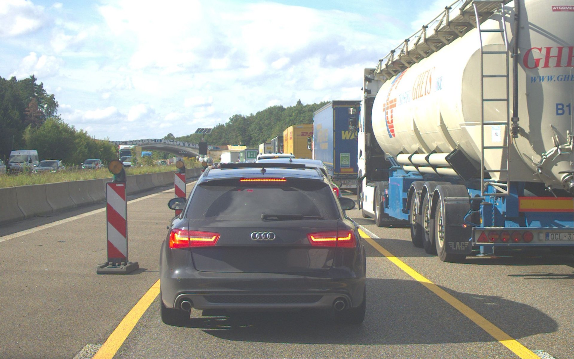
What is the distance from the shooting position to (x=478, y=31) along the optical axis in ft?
48.5

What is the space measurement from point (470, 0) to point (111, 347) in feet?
25.6

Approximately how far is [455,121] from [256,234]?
722 centimetres

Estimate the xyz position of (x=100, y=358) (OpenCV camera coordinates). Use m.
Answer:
(-1.42, 1.40, 7.88)

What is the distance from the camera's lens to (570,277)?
13498 mm

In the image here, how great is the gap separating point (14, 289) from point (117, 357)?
440 centimetres

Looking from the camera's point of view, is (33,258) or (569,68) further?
(33,258)

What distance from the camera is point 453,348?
27.7 ft

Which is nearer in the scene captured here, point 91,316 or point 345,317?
point 345,317

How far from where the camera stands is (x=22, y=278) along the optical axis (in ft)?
43.0

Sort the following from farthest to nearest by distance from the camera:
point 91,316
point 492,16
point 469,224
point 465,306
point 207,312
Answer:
point 469,224, point 492,16, point 465,306, point 91,316, point 207,312

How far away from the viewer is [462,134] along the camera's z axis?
14.9m

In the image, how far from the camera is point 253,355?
319 inches

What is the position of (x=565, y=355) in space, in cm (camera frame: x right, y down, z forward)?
(221, 141, 809)

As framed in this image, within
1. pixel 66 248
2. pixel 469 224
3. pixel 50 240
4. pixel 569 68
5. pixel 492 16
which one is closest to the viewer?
pixel 569 68

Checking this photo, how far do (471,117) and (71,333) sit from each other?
6.82 metres

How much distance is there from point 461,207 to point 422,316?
4871mm

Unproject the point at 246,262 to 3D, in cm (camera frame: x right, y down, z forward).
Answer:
(-32, 71, 852)

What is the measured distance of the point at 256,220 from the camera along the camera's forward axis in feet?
27.9

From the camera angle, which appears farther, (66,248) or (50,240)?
(50,240)

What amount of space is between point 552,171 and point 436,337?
15.7 ft

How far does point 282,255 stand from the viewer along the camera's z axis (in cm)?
850

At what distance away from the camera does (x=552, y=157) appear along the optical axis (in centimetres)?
1285
